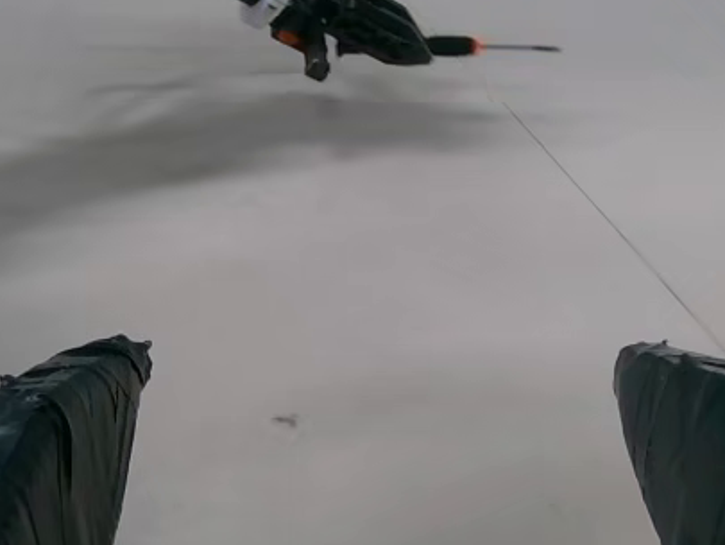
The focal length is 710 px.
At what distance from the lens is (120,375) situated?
0.091 meters

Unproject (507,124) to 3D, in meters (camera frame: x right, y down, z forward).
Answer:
(0.094, -0.097, 0.480)

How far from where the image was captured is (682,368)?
8.8 centimetres

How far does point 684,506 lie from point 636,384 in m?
0.020

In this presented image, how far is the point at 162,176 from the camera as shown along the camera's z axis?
0.377m

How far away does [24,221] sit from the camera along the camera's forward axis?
0.334 meters

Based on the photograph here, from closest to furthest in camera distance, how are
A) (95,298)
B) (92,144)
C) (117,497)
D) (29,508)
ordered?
(29,508)
(117,497)
(95,298)
(92,144)

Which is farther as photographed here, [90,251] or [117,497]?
[90,251]

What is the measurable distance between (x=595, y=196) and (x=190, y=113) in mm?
246

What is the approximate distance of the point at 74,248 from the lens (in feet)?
1.063

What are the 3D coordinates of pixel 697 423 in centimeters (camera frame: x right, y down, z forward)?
(3.8, 1.7, 8.3)

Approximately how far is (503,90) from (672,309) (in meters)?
0.223

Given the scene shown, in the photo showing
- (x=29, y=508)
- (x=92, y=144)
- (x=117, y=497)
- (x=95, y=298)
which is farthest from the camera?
(x=92, y=144)

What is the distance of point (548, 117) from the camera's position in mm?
496

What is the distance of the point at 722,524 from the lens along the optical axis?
76 millimetres

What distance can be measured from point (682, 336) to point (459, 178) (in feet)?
0.484

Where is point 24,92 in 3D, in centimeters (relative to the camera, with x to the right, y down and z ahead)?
(-20.7, -11.0, 42.3)

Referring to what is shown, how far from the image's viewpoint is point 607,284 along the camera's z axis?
365 millimetres

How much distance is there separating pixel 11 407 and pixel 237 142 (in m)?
0.357

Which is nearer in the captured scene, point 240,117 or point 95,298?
point 95,298

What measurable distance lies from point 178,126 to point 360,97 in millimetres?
125

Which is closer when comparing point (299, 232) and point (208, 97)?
point (299, 232)

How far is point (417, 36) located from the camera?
44.1 centimetres
